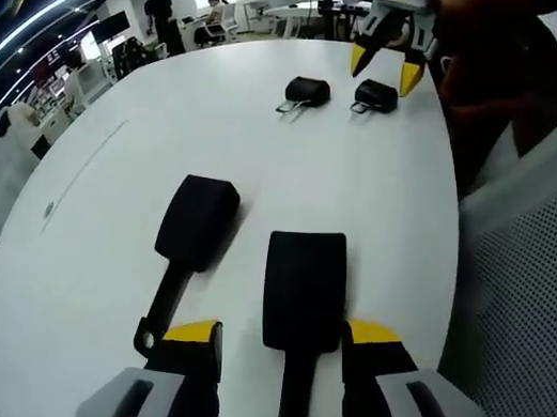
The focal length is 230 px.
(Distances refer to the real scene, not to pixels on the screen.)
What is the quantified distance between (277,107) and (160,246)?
214mm

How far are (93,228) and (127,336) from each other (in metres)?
0.151

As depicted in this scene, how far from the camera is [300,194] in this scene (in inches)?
7.61

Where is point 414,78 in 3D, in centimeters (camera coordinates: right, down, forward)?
(16.2, -15.5, 20.2)

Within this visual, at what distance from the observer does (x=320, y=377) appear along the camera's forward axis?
4.40 inches

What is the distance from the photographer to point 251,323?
0.455 ft

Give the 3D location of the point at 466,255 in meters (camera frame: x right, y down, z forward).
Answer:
(0.165, 0.040, 0.145)

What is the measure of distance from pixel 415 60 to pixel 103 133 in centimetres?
57.0

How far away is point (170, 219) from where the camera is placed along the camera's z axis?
0.544 ft

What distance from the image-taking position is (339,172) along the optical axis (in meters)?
0.201

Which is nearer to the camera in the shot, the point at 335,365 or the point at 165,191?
the point at 335,365

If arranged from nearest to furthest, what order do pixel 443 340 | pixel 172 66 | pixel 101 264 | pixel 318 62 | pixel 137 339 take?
pixel 443 340
pixel 137 339
pixel 101 264
pixel 318 62
pixel 172 66

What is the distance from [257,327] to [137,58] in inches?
136.27

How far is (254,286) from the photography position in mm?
154

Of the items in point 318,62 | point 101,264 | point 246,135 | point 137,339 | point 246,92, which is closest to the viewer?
point 137,339

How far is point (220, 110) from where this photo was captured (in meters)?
0.297

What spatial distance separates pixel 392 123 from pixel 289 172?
0.147m

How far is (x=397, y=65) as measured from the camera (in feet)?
1.127

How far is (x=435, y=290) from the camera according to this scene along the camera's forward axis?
0.127 metres

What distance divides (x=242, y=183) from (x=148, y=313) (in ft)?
0.472

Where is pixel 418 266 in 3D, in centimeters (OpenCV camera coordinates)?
(10.3, 4.3, 14.1)

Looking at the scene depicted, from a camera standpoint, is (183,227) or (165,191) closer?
(183,227)

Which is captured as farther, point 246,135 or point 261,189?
point 246,135
